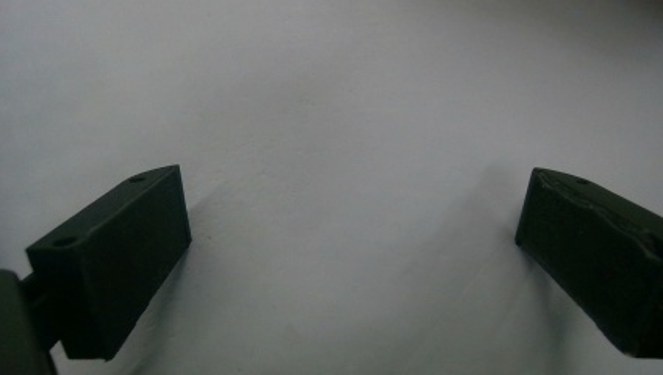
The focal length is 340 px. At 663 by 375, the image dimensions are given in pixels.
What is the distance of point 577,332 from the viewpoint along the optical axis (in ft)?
0.289

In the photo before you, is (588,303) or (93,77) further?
(93,77)

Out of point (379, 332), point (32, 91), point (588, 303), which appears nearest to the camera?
point (588, 303)

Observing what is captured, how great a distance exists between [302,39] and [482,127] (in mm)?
73

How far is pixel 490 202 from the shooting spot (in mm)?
103

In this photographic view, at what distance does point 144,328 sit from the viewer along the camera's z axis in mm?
87

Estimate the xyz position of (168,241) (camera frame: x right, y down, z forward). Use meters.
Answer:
(-0.037, 0.012, 0.077)

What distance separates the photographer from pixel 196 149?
0.109m

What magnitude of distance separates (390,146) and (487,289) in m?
0.051

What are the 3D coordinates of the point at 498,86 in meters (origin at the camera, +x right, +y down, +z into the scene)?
(0.060, -0.037, 0.122)

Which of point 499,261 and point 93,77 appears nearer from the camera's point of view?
point 499,261

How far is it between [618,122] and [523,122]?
0.034 metres

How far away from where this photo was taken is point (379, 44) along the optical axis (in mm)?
129

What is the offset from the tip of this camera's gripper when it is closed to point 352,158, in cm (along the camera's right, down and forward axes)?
(0.2, -0.5, 0.1)

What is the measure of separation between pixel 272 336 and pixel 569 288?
0.227ft

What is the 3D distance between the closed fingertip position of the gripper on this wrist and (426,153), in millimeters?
27

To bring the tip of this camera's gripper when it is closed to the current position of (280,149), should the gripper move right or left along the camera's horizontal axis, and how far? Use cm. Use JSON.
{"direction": "left", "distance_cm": 2.1}

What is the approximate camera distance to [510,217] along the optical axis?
0.332 ft

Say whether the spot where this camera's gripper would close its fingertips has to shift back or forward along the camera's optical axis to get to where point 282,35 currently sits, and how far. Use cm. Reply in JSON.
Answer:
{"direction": "forward", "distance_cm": 2.3}

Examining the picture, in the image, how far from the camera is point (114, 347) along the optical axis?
61 millimetres

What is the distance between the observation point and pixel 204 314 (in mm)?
89

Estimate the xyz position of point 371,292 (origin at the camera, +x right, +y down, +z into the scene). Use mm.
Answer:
(11, 28, 92)

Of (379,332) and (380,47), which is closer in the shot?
(379,332)

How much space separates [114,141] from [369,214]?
86mm

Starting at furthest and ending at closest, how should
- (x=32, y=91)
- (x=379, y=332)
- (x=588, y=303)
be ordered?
(x=32, y=91), (x=379, y=332), (x=588, y=303)

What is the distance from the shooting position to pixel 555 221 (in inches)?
2.86
